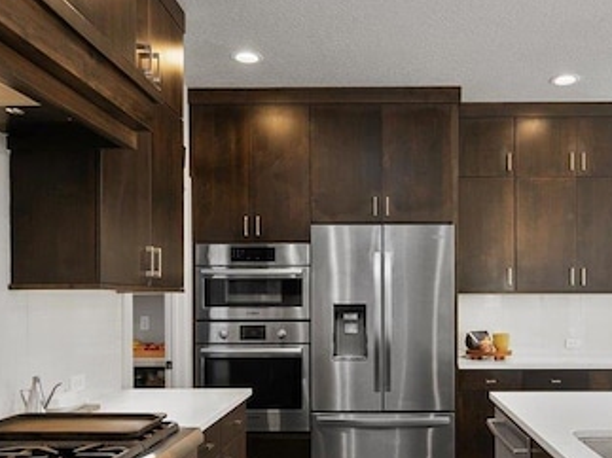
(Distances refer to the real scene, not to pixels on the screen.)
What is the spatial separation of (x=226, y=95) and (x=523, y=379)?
2.64 meters

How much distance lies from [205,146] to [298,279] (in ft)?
3.51

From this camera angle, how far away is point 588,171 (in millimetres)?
4523

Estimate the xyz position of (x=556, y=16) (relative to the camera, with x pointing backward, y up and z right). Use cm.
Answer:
(-317, 100, 118)

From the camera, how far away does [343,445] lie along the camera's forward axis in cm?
403

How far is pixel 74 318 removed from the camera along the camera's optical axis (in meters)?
2.74

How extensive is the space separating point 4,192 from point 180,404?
99cm

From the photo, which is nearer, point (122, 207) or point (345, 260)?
point (122, 207)

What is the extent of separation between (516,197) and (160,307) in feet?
9.79

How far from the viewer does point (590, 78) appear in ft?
13.3

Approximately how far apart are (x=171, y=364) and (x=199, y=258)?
83 cm

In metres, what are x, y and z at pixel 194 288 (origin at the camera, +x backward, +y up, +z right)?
(-4.35, -0.39, -0.70)

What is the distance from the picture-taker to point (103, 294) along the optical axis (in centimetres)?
302

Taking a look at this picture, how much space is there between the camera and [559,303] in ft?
15.4

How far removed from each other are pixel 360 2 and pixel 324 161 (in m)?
1.37

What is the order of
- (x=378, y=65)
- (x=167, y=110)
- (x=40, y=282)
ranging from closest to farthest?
(x=40, y=282) < (x=167, y=110) < (x=378, y=65)

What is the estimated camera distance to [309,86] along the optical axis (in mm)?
4390

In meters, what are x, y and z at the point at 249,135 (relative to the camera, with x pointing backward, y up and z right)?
(-4.49, 0.59, -0.35)

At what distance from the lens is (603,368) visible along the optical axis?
159 inches

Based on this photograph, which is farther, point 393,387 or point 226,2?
point 393,387

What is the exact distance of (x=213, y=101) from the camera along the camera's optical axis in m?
4.53

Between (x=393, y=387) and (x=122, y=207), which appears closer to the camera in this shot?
(x=122, y=207)

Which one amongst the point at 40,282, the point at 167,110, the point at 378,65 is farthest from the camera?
the point at 378,65
